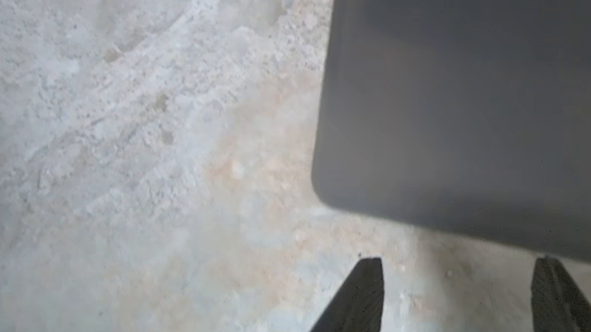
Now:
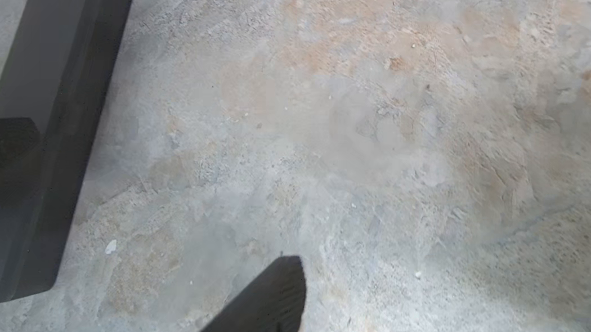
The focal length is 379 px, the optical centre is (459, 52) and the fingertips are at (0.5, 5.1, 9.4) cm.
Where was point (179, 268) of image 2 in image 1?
out of view
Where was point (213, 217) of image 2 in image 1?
out of view
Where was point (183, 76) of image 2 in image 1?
[50, 288]
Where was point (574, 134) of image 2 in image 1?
out of view
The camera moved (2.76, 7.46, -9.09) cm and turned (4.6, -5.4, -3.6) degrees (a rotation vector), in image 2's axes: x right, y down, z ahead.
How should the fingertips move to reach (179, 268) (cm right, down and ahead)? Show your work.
Same point in image 1: out of view, so can't triangulate
Estimated depth ≈ 20.9 cm
Right of the camera ≈ -15.5 cm
Down from the camera ≈ 11.1 cm
From the fingertips = (right, down, depth) - fingertips = (-15.5, 11.1, 20.9) - (0.5, 5.1, 9.4) = (-16.0, 6.0, 11.5) cm
Is that point where the fingertips would close? no
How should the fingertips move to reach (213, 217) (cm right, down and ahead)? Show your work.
Same point in image 1: out of view, so can't triangulate
Estimated depth ≈ 21.1 cm
Right of the camera ≈ -13.7 cm
Down from the camera ≈ 8.6 cm
From the fingertips = (right, down, depth) - fingertips = (-13.7, 8.6, 21.1) - (0.5, 5.1, 9.4) = (-14.2, 3.5, 11.7) cm
Is that point where the fingertips would close? no
